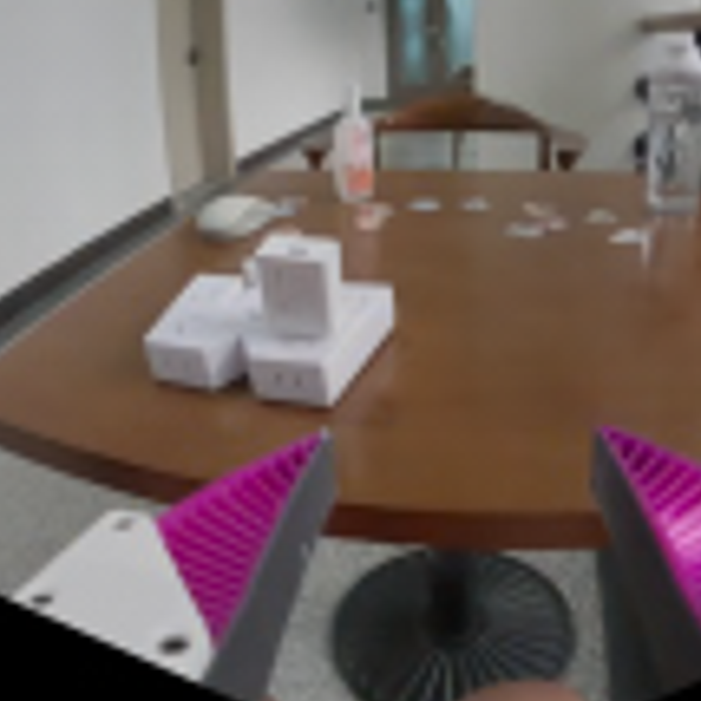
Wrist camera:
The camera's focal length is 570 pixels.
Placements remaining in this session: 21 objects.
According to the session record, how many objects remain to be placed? 21 objects
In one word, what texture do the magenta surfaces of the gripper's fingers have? Ribbed
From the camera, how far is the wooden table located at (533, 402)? 329 mm
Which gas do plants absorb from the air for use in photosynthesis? Carbon dioxide
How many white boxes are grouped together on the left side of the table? There are three white boxes.
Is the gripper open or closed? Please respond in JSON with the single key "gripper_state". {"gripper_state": "open"}
